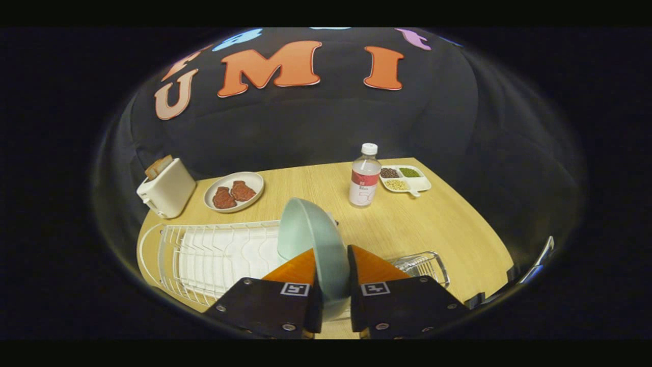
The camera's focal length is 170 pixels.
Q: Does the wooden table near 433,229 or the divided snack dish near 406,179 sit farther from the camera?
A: the divided snack dish
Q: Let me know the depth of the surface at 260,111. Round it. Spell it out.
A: fifty centimetres
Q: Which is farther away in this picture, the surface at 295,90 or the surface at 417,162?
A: the surface at 417,162
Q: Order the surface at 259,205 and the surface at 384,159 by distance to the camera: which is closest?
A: the surface at 259,205
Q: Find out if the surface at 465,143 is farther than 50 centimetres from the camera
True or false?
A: true
